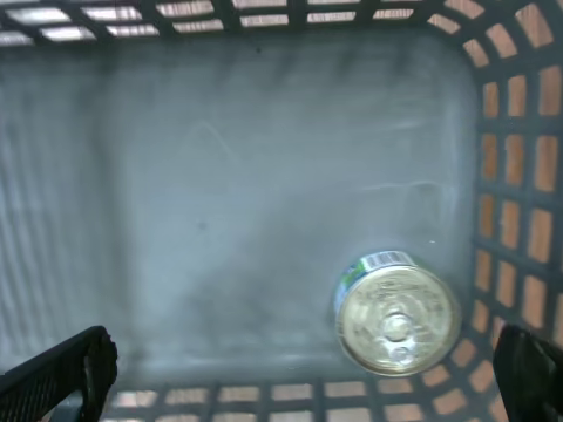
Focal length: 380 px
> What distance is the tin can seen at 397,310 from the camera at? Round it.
I'd estimate 24cm.
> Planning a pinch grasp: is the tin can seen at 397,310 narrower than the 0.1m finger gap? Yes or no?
Yes.
